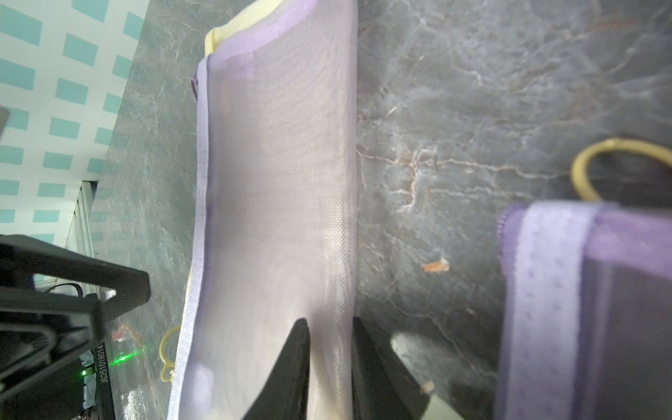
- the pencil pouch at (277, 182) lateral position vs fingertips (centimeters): 2.8 left
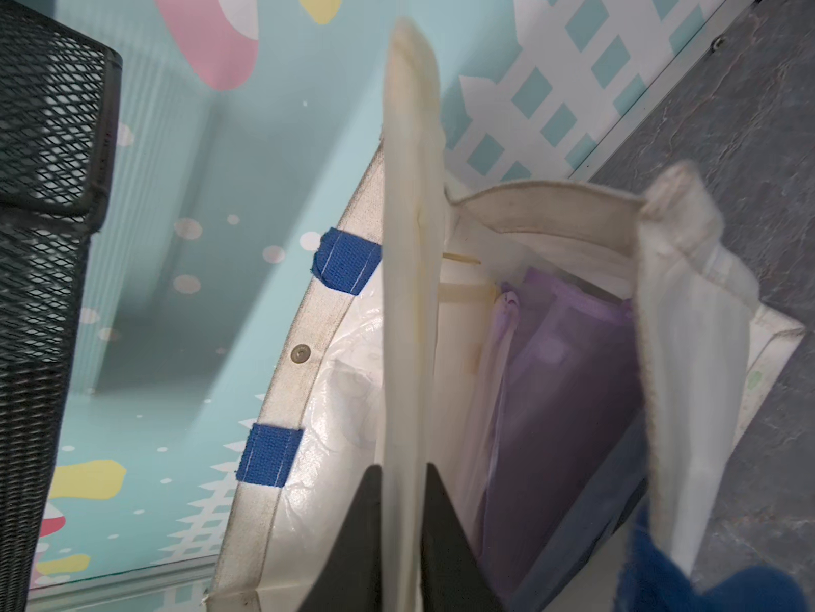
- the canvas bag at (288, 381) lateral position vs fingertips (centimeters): 8.5 left
